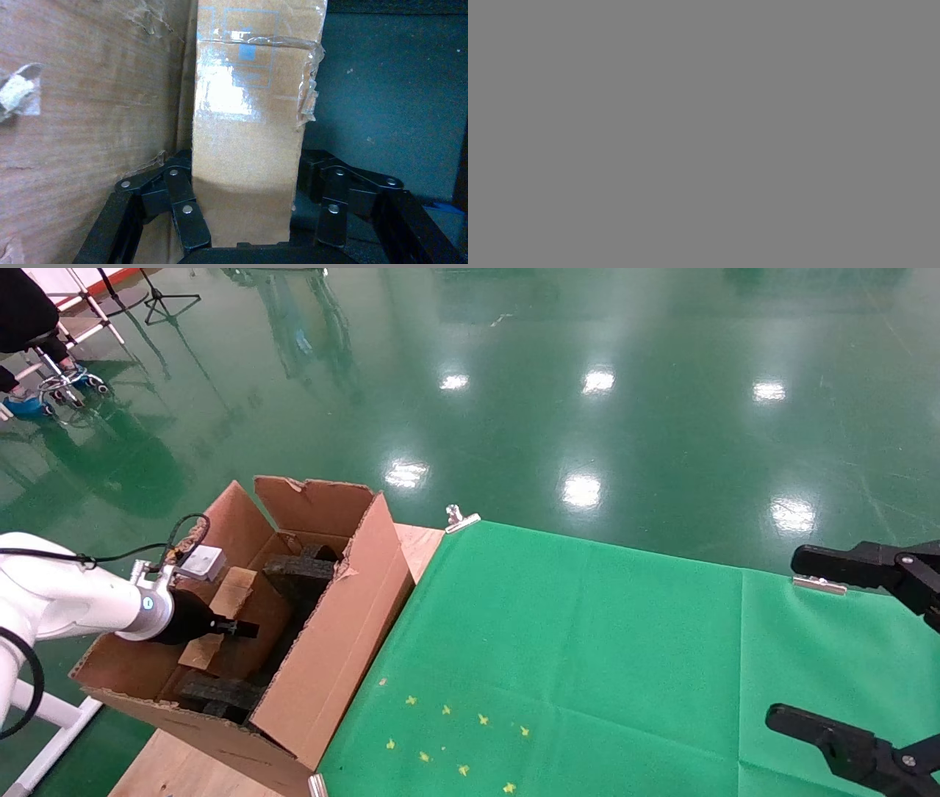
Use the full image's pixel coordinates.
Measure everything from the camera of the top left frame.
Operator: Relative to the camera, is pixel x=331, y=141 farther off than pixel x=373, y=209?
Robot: yes
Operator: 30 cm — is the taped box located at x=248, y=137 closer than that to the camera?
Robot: yes
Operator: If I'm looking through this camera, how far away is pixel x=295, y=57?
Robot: about 11.1 cm
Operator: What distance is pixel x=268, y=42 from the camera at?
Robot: about 11.1 cm
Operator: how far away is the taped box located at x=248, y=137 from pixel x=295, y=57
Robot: about 4.4 cm
